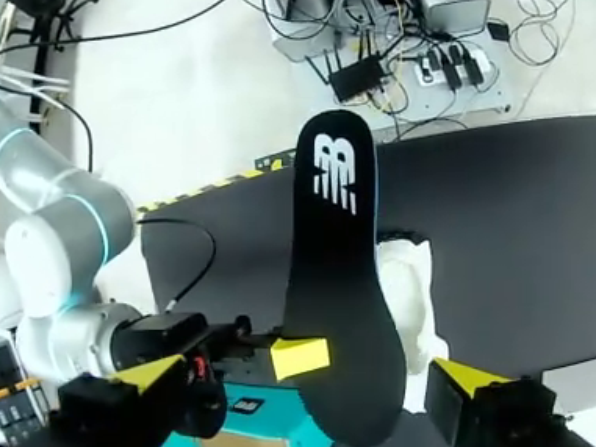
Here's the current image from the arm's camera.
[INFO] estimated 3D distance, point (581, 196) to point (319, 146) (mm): 439
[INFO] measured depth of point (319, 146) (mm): 233
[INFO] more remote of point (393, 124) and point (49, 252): point (393, 124)
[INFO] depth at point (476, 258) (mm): 445
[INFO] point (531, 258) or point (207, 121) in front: point (531, 258)
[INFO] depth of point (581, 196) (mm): 367
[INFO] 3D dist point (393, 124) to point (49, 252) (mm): 1123
